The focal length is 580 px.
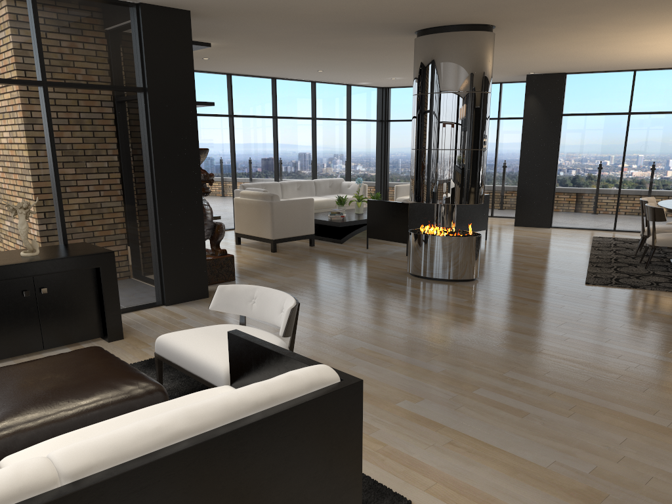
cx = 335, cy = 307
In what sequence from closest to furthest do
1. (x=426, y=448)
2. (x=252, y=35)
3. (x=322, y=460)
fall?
(x=322, y=460)
(x=426, y=448)
(x=252, y=35)

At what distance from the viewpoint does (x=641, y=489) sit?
2709 mm

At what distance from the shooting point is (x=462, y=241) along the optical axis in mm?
6585

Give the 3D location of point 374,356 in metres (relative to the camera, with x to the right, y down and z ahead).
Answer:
(0.29, 0.37, 4.40)

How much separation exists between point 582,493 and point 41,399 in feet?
8.16

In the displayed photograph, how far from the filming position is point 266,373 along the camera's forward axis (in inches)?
95.9

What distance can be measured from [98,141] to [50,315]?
167 centimetres

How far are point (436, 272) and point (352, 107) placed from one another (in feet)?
22.4

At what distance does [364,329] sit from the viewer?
16.5 ft

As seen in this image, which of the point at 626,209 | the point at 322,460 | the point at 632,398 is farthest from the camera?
the point at 626,209

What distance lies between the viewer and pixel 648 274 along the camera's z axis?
7000mm

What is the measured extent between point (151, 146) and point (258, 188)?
492 centimetres

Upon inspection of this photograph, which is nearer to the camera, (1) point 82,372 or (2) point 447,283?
(1) point 82,372

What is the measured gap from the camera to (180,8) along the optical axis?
5239mm

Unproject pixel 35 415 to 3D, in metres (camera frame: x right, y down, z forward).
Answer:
(-1.27, 0.46, 2.46)

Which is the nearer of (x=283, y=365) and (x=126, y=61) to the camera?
(x=283, y=365)

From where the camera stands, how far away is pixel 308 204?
8.82 m

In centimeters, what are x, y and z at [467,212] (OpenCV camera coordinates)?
(206, -148, 907)

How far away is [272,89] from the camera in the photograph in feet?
35.8

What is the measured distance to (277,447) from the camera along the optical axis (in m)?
1.84

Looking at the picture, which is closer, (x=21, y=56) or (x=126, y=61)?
(x=21, y=56)

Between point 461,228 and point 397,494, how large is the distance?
181 inches

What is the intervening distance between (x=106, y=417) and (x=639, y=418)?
293 cm
